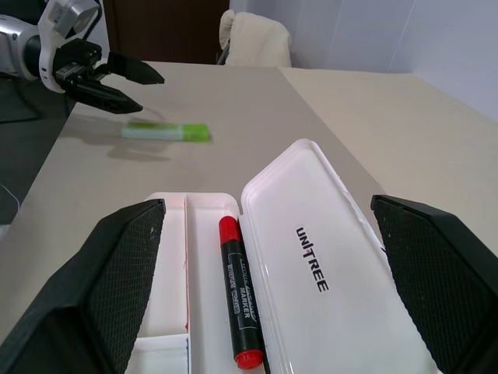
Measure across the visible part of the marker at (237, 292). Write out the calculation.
Actual size ≈ 1.9 cm
Edge pixels: (227, 294), (252, 290)
Size in the image = √((252 - 227)² + (294 - 290)²) = 25 px
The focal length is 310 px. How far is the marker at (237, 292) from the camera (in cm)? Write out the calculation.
Distance from the camera = focal length × actual size / size in the image = 310 × 1.9 / 25 = 23.6 cm
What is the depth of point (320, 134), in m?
0.504
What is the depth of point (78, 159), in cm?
35.8
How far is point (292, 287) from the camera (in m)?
0.212
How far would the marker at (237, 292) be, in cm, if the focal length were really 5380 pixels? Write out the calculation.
Distance from the camera = focal length × actual size / size in the image = 5380 × 1.9 / 25 = 408.9 cm
